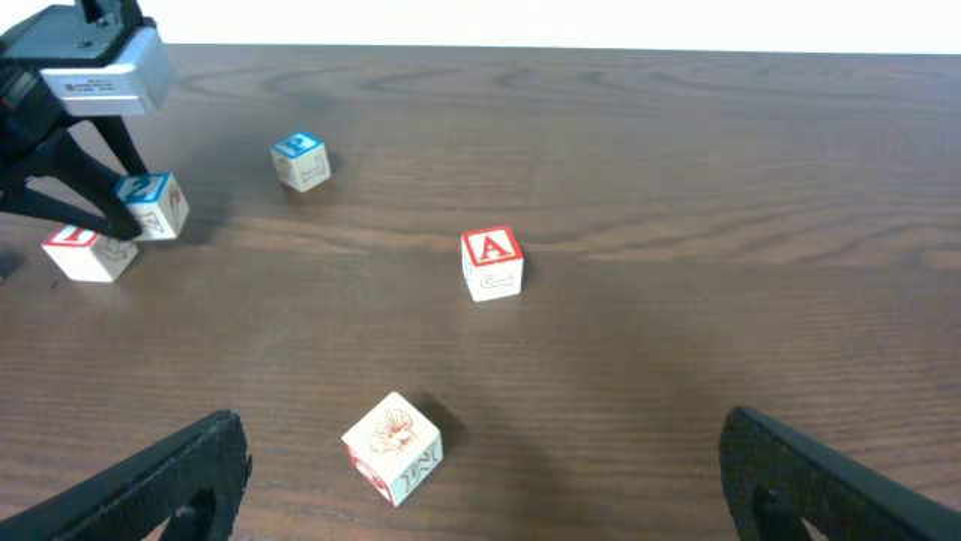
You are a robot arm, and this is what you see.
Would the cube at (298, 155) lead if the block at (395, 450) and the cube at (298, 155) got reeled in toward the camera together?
no
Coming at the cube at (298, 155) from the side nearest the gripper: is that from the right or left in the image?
right
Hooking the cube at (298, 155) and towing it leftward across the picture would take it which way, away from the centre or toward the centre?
away from the centre
